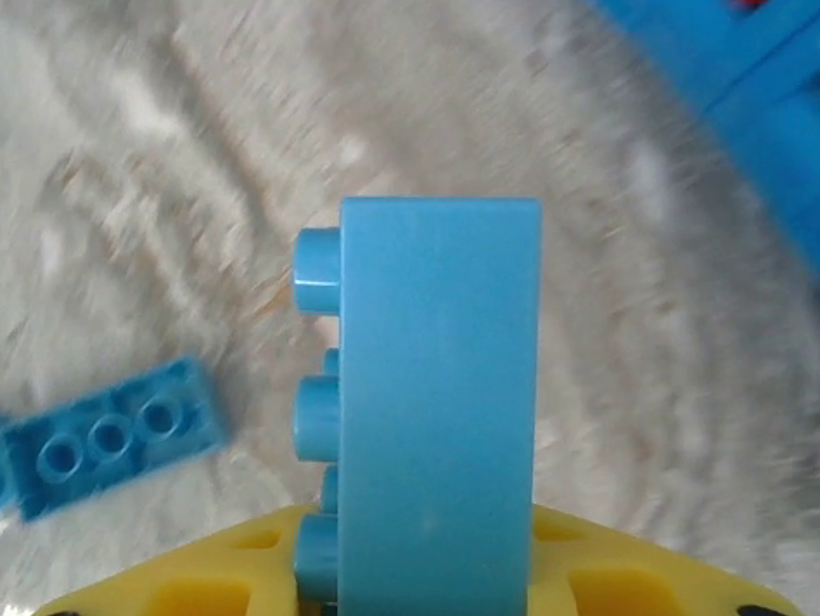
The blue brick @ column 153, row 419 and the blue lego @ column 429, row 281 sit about seventeen centimetres from each other.
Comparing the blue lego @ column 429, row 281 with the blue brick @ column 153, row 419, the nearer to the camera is the blue lego.
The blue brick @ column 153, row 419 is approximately three centimetres in width.
